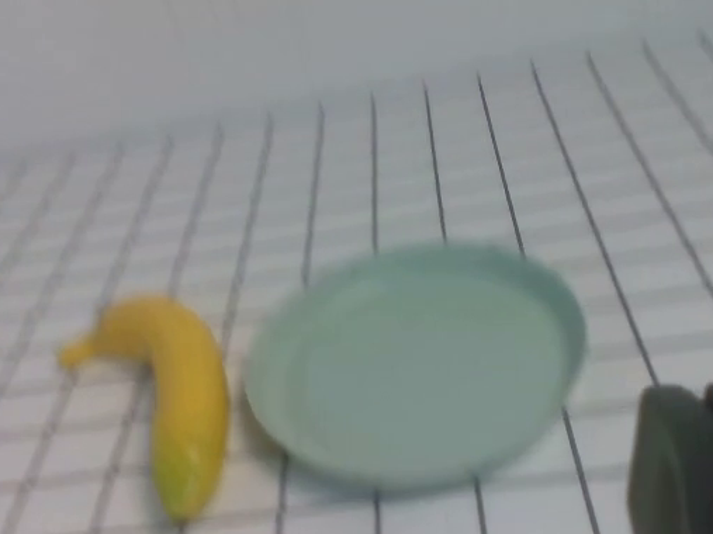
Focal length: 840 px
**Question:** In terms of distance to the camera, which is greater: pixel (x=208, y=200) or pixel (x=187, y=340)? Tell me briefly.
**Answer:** Farther: pixel (x=208, y=200)

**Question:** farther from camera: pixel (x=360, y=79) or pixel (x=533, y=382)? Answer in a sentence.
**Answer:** Pixel (x=360, y=79) is the farther one.

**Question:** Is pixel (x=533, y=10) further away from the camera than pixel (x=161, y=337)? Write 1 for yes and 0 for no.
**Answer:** 1

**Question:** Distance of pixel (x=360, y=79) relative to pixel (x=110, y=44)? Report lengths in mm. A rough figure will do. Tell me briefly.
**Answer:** Estimated: 205 mm.

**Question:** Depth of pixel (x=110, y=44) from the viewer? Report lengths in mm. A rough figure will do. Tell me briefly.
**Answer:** About 701 mm.

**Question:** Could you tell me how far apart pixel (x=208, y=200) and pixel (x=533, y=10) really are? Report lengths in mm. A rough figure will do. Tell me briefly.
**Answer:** Just about 294 mm.

